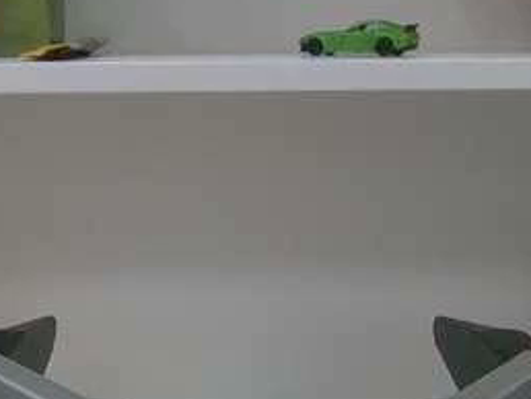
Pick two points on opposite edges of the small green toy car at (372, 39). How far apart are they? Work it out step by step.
Actual size ≈ 8.0 cm
Endpoints: (301, 39), (418, 39)
Apparent size = 418 − 301 = 117 px
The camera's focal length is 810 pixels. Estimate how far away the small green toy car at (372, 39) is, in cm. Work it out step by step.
Depth = focal length × actual size ÷ apparent size = 810 × 8.0 ÷ 117 = 55.4 cm
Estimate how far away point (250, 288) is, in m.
0.749
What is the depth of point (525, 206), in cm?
74.2
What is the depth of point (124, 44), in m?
0.717
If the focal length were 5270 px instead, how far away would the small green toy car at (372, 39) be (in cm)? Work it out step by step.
Depth = focal length × actual size ÷ apparent size = 5270 × 8.0 ÷ 117 = 360.3 cm
